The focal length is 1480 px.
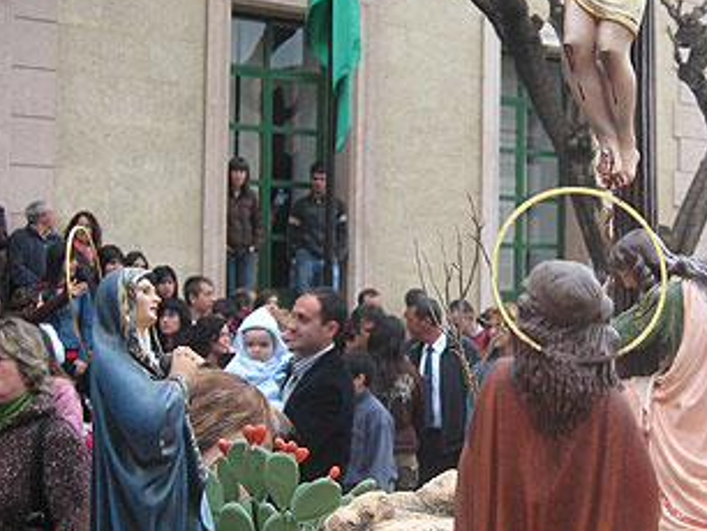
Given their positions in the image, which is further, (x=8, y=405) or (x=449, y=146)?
(x=449, y=146)

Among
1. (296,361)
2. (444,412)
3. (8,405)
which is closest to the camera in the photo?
(8,405)

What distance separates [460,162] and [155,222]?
3.45m

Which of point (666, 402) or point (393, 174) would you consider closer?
point (666, 402)

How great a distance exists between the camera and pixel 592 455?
3.07 meters

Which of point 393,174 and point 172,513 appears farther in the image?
point 393,174

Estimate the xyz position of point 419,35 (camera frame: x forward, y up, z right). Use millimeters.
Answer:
(14615, 2280, 652)

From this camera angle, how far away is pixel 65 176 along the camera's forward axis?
1240cm

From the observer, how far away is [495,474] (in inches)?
123

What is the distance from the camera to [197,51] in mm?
13183

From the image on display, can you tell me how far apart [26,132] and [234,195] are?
1973 millimetres

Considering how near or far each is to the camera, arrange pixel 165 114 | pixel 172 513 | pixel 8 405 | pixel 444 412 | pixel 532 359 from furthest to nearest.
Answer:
pixel 165 114, pixel 444 412, pixel 8 405, pixel 172 513, pixel 532 359

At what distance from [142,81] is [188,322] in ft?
13.1

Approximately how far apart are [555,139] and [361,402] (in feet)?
10.8

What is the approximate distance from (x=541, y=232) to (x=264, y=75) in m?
3.77

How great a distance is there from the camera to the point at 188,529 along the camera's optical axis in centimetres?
436

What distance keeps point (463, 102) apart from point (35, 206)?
18.5 ft

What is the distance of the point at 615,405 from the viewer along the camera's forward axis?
3.11m

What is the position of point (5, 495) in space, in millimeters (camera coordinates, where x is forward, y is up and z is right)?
(5535, -835, -1258)

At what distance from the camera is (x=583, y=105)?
5904 mm

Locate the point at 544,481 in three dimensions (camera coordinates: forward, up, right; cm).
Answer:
(308, -45, 40)

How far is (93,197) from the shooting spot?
41.3 ft

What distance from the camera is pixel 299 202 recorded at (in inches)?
524
